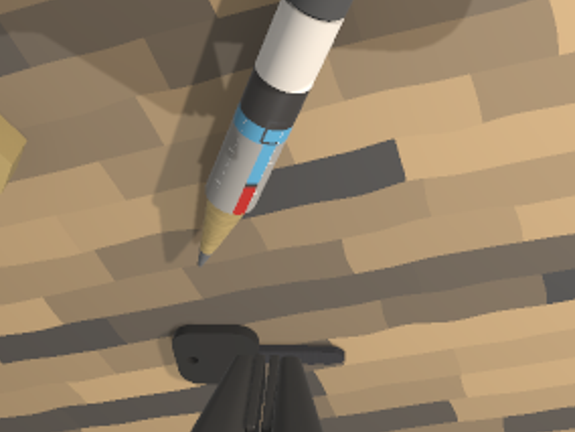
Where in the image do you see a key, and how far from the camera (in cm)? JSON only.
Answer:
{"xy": [223, 341], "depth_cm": 23.3}

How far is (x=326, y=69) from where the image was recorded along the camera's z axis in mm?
164

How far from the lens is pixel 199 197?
19.5 centimetres

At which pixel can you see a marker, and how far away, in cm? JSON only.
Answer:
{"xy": [278, 88], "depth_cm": 15.2}

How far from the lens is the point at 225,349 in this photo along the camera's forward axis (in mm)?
236

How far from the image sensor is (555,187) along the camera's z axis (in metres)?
0.182

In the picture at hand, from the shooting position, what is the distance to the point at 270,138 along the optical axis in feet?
0.533

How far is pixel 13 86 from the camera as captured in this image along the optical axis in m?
0.175

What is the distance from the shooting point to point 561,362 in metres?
0.233

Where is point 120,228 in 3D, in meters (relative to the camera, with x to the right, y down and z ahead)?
(-0.047, 0.003, 0.206)

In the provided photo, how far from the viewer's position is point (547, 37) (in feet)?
0.501
